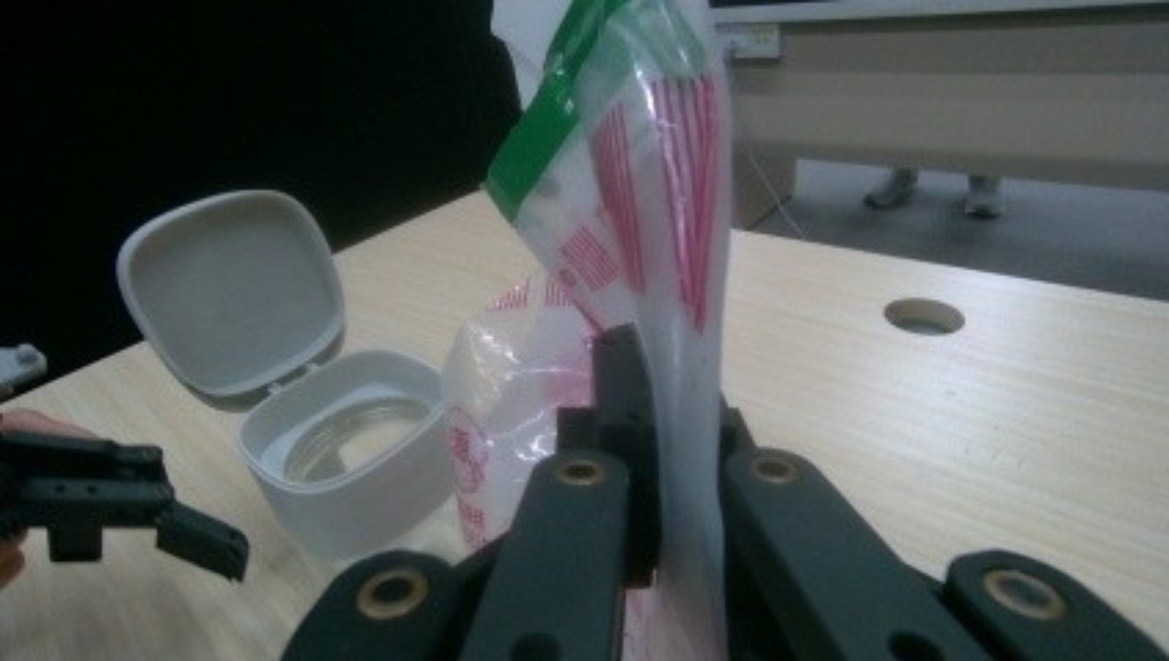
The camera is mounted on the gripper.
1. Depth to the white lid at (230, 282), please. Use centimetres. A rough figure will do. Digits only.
23
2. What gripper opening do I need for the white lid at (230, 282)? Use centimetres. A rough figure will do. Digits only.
8
